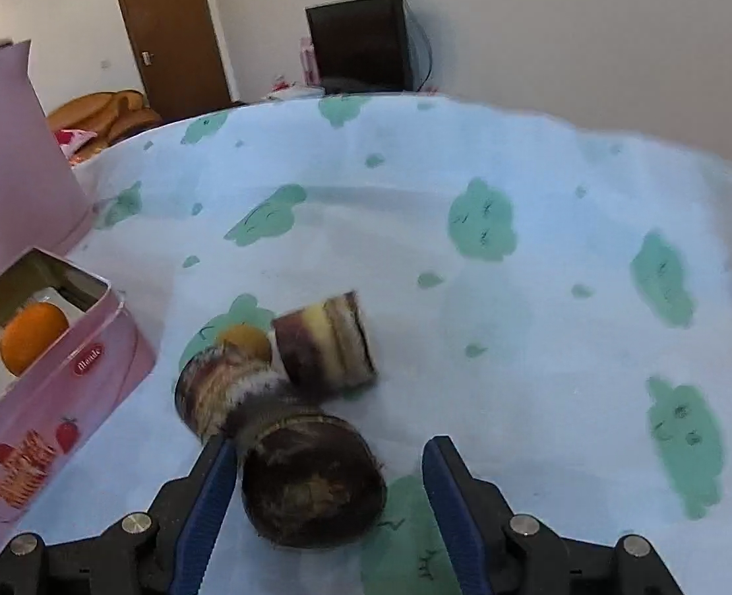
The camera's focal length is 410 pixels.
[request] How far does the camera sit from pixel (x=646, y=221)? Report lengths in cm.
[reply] 20.9 cm
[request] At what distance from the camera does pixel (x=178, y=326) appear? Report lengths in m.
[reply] 0.203 m
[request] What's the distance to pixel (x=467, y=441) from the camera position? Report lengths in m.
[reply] 0.140 m
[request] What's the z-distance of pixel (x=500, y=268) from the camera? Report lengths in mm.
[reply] 215 mm
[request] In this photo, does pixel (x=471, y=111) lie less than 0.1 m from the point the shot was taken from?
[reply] no
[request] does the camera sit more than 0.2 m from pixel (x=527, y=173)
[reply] yes
